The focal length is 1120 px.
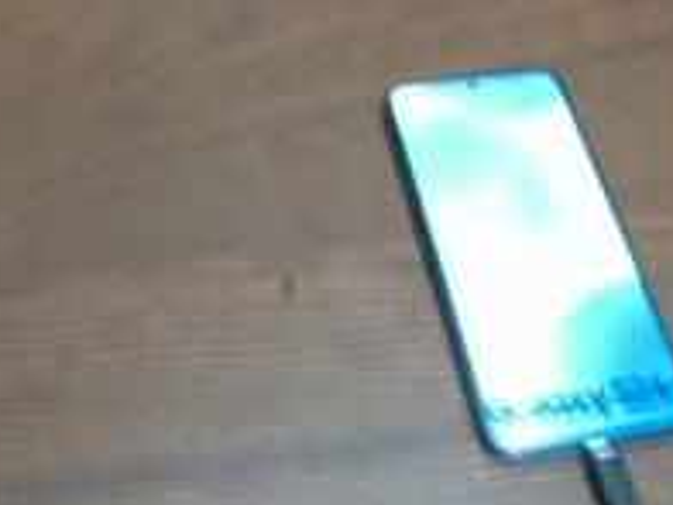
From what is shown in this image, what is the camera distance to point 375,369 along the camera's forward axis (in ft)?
1.317

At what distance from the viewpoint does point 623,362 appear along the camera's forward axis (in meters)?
0.407

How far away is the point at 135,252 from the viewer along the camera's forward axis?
0.414 meters

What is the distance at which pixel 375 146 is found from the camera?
0.454 metres

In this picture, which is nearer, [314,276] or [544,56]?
[314,276]

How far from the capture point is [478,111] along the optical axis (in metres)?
0.458

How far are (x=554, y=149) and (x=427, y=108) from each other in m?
0.053

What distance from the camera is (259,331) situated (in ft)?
1.322

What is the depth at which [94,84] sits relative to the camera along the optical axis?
45.3 cm

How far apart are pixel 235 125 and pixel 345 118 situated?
0.149 feet

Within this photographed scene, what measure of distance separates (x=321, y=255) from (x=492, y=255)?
6.4cm

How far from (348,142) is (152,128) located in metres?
0.079

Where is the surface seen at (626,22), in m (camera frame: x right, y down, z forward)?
(0.128, -0.103, 0.506)

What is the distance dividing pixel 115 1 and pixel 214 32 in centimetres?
4.7

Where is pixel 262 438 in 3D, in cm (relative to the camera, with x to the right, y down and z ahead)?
(-2.6, 6.2, 38.2)

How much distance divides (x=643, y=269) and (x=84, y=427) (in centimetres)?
21.6

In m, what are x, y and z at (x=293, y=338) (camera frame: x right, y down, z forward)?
(-0.017, 0.030, 0.404)

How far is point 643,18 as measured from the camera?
0.509 m

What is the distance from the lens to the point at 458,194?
0.437m
